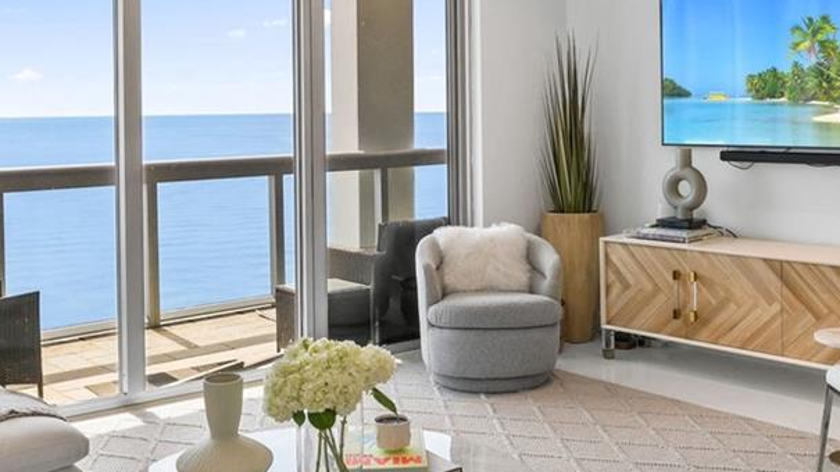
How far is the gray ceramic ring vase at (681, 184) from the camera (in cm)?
529.7
